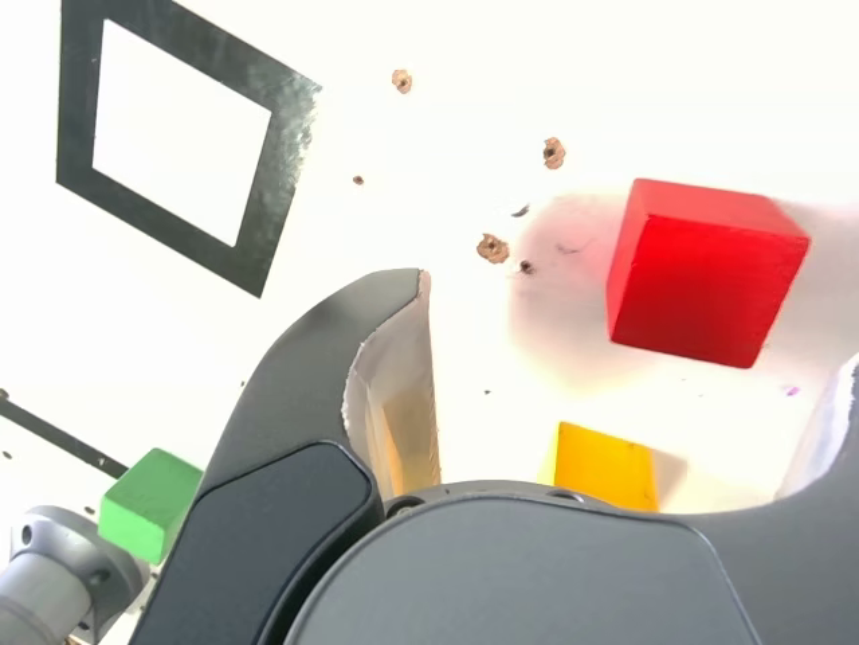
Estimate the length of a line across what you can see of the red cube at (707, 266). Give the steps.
Physical size ≈ 5.3 cm
Endpoints: (689, 358), (723, 190)
Size in pixels = √((723 − 689)² + (358 − 190)²) = 171 px
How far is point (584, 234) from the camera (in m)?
0.18
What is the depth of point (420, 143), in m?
0.18
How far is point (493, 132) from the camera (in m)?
0.17
